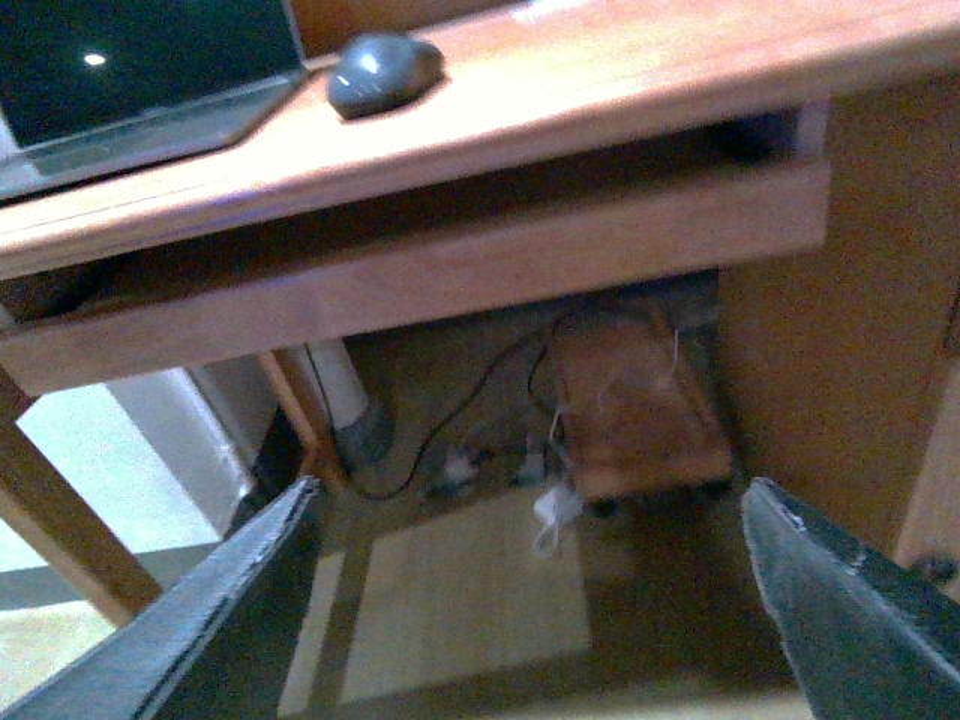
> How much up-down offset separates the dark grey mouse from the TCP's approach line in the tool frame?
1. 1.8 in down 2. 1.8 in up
2. 1.8 in up
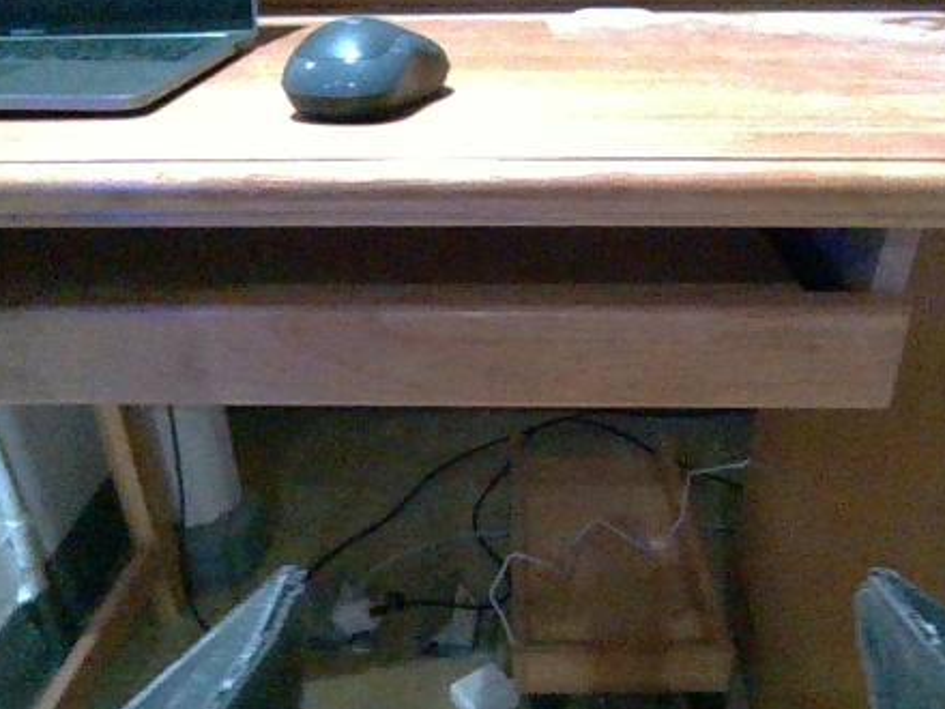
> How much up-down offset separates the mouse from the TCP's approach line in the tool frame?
0.5 in up
